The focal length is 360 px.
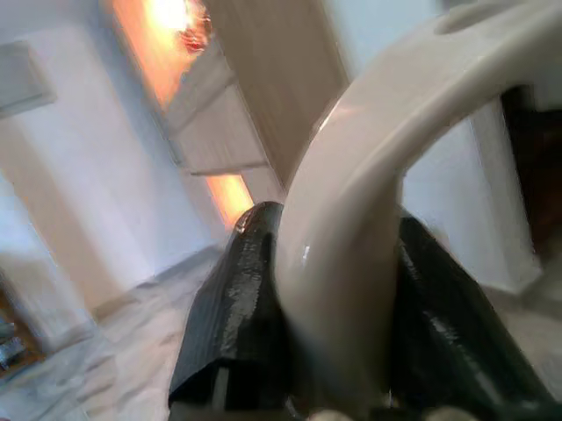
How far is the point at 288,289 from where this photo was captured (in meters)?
0.063

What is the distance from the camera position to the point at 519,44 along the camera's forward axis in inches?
2.96

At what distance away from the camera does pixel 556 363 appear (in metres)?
0.902

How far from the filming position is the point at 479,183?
0.962 meters

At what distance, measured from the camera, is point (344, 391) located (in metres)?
0.063

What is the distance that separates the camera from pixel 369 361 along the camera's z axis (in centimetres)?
6.2
